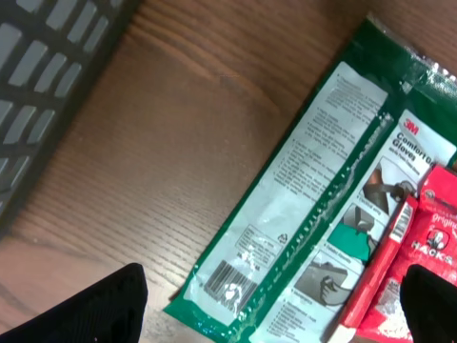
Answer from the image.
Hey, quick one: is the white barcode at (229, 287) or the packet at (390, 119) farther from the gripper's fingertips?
the packet

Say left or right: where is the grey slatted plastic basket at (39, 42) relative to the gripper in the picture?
left

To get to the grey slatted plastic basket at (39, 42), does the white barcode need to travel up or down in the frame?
up

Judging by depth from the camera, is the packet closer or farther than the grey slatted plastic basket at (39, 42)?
farther

